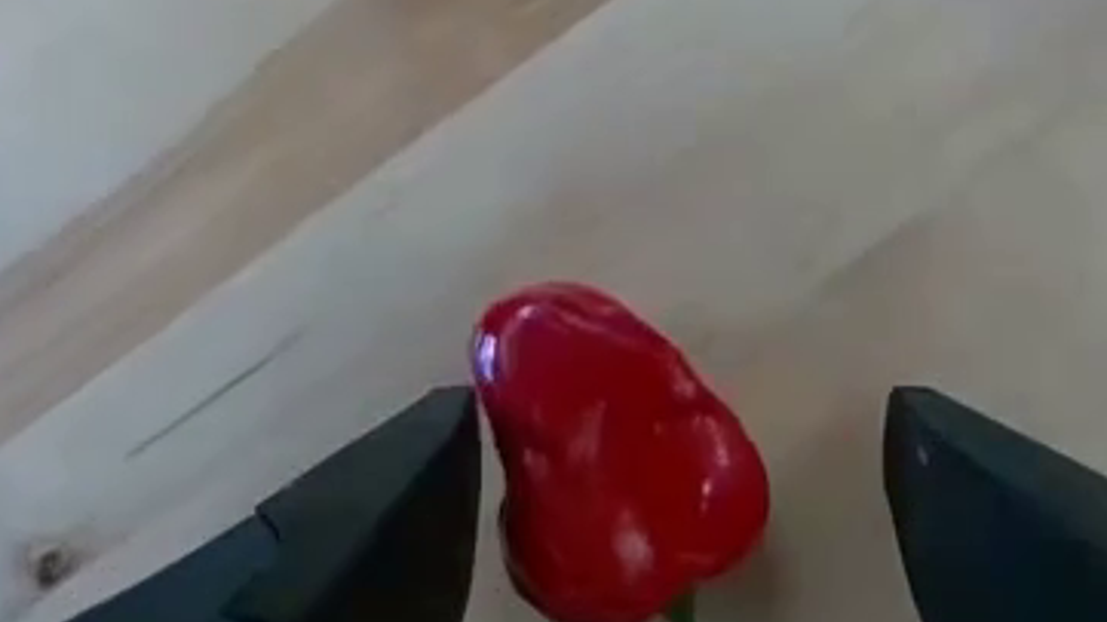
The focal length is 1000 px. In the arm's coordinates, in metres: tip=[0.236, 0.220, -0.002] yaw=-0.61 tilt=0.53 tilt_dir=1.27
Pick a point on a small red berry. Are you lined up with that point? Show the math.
Small red berry: at (620, 467)
Going straight down, the gripper lands at: (696, 438)
Offset right in the image ≈ -0.006 m
Offset up in the image ≈ -0.003 m
Image right, in the arm's axes = (cos(yaw), sin(yaw)) = (cos(-0.61), sin(-0.61)) = (0.820, -0.573)
Image up, in the arm's axes = (-sin(yaw), cos(yaw)) = (0.573, 0.820)
Move = offset right · image right + offset up · image up = -0.006 · (0.820, -0.573) + (-0.003) · (0.573, 0.820) = (-0.007, 0.001) m
Target = tip + move = (0.236, 0.220) + (-0.007, 0.001) = (0.229, 0.221) m
Distance to move = √((-0.007)² + 0.001²) = 0.007 m
Lined up (within 0.02 m)? 0.007 < 0.02, so yes
